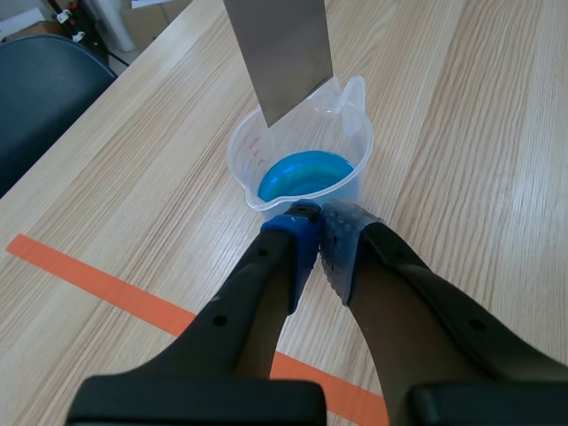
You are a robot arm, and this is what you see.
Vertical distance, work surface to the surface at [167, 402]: 20 centimetres.
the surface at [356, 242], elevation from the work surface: 15 centimetres.
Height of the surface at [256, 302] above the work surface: 17 centimetres.
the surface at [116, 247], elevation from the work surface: 0 centimetres.
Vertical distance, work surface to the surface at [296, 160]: 4 centimetres.
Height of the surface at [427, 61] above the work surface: 0 centimetres.
